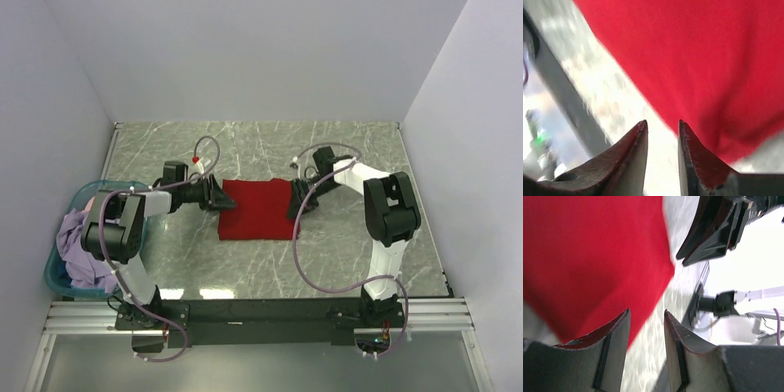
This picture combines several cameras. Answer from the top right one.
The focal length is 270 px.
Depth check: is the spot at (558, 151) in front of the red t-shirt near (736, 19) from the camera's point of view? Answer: No.
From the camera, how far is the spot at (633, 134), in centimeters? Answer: I'd say 12.3 cm.
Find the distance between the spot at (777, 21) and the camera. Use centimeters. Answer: Roughly 11.3 cm from the viewpoint.
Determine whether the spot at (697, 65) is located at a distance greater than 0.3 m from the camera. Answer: No.
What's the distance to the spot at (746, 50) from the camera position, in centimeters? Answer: It's roughly 13.0 cm from the lens.
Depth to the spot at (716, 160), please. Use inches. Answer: 3.6 in, roughly.
